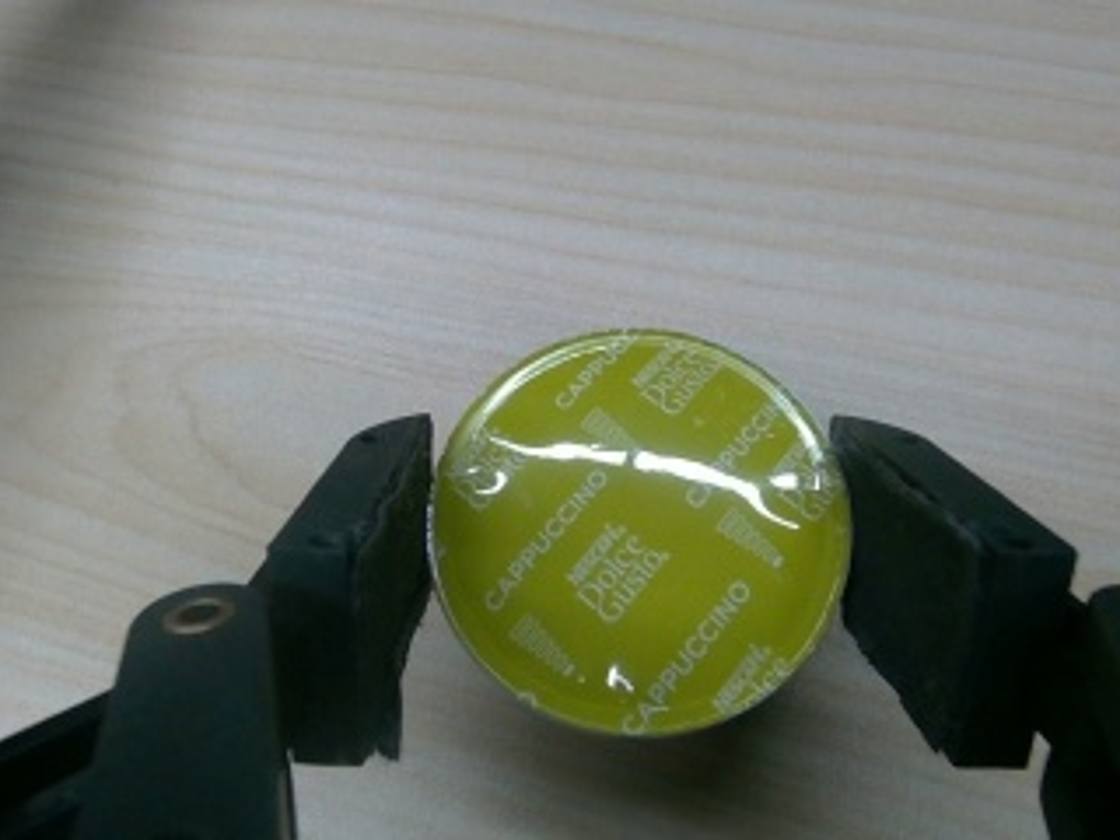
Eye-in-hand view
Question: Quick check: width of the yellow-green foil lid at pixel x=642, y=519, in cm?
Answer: 4.5 centimetres

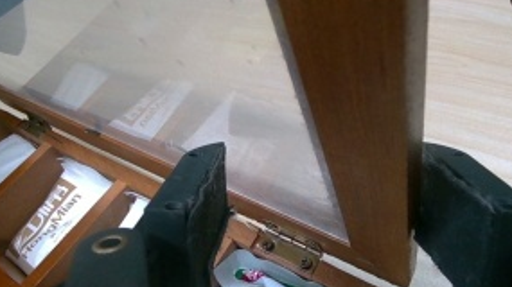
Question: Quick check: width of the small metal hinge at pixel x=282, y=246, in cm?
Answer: 1.2 centimetres

